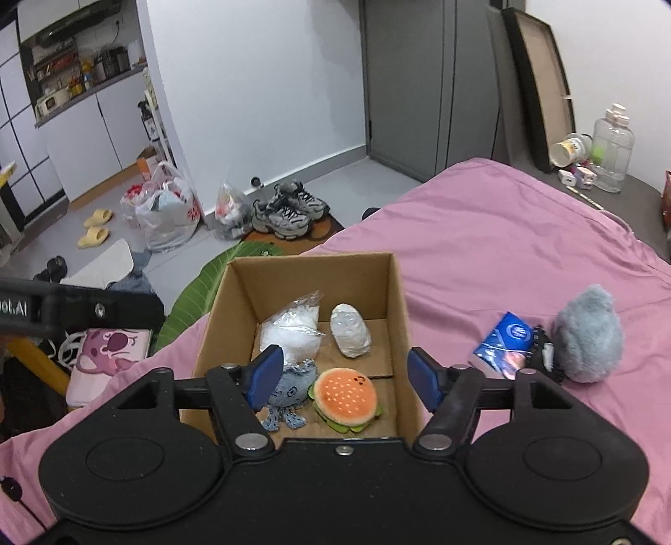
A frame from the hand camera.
[request] How much more distant from the viewpoint is the blue packet located at (505,340) than the open cardboard box located at (400,310)?
[reply] 4.0 centimeters
[request] Find the distance between the plush burger located at (345,396) and the camera.
[reply] 24.8 centimeters
[request] Work out how far the grey fluffy plush located at (587,335) is from the camera's viewpoint.
[reply] 22.0 centimeters
[request] How far away from the viewer does the small blue knitted toy located at (291,390) sit?
[reply] 24.9 centimeters
[request] Tell me how far it is between the plush burger located at (345,396) and pixel (429,29).
[reply] 132.7 centimeters
[request] Need the closer of pixel (95,134) and pixel (594,330) to the camera.
[reply] Pixel (594,330)
[request] how far apart the open cardboard box located at (400,310) and the blue packet located at (505,340)
[reply] 13.1 centimeters
[request] How far is the small blue knitted toy located at (291,390) to the grey fluffy plush located at (587,335)?
[reply] 27.3 centimeters
